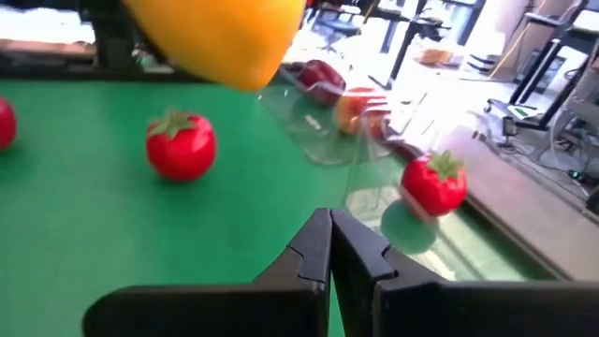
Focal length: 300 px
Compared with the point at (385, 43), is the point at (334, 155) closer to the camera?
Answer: Yes.
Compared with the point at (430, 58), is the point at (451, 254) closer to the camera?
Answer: Yes.
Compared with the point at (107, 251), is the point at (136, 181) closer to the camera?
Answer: No.
